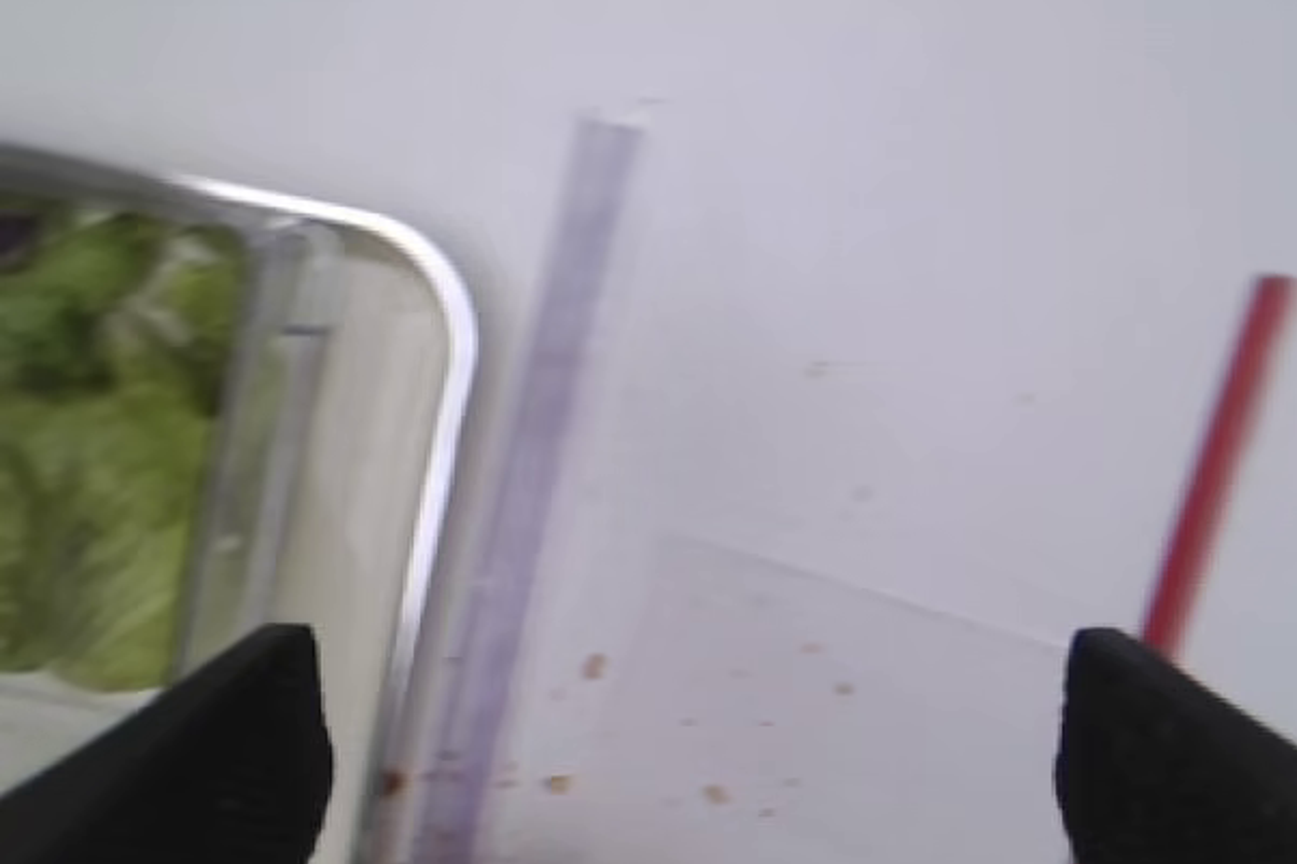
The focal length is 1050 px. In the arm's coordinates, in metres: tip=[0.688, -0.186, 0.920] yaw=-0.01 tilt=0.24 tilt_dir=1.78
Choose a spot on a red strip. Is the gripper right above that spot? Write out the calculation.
Red strip: at (1272, 300)
Spot straight below the gripper: (720, 466)
Gap right in the picture ≈ 0.135 m
Gap up in the picture ≈ 0.043 m
Picture right, in the arm's axes = (cos(yaw), sin(yaw)) = (cos(-0.01), sin(-0.01)) = (1.000, -0.010)
Picture up, in the arm's axes = (-sin(yaw), cos(yaw)) = (0.010, 1.000)
Move = gap right × picture right + gap up × picture up = 0.135 × (1.000, -0.010) + 0.043 × (0.010, 1.000) = (0.135, 0.042) m
Goal = tip + move = (0.688, -0.186) + (0.135, 0.042) = (0.823, -0.144) m
Length of the move = √(0.135² + 0.042²) = 0.141 m
Lined up (within 0.02 m)? 0.141 ≥ 0.02, so no
